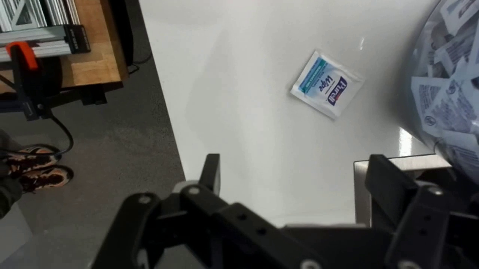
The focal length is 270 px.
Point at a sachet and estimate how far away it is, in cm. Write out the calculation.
Pixel: (326, 85)
Edges: (303, 69), (351, 100)
Span in the image = sqrt((351 - 303)**2 + (100 - 69)**2) = 57 px
Physical span ~ 6.0 cm
Depth = focal length * physical span / span in the image = 270 * 6.0 / 57 = 28.4 cm
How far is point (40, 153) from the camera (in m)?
1.360
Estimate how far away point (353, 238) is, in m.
0.090
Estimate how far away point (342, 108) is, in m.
0.286
